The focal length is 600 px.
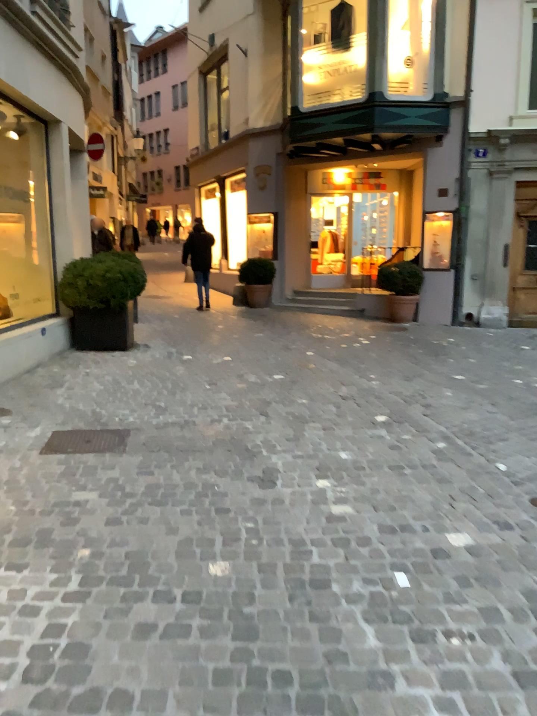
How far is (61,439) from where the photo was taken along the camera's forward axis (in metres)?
3.92

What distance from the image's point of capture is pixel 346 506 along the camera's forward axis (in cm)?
301

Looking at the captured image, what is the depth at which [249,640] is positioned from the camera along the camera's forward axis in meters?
1.96

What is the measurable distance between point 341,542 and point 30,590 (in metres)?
1.28

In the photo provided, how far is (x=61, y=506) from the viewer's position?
2.92 meters

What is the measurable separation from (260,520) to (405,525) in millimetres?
684

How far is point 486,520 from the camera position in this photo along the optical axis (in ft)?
9.37

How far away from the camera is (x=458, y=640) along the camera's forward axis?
198 cm

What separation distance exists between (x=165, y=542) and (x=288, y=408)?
231cm

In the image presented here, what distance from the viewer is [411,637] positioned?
6.53 ft

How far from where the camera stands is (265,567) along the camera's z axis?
2.42 meters

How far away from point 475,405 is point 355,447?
152 cm

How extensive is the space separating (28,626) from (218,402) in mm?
2970

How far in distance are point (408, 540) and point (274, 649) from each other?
966mm

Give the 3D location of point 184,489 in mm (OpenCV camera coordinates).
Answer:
(-438, 738, 3160)

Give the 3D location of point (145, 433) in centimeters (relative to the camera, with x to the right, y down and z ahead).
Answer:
(-84, 57, 409)

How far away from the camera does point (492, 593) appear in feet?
7.38

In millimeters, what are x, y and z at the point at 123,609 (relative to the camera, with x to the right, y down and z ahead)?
(-508, 914, 2102)
